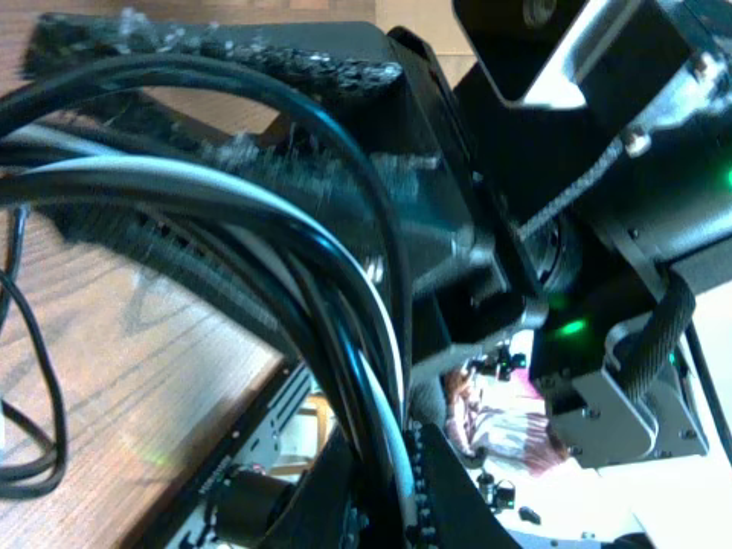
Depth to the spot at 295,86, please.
12.1cm
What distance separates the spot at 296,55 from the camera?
11.4cm
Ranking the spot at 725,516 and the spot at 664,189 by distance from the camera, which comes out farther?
The spot at 725,516
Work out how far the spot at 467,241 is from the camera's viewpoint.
10.8cm
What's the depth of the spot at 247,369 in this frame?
53.7cm
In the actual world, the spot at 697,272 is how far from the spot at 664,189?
4.1cm
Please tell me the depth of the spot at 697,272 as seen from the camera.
17.8cm
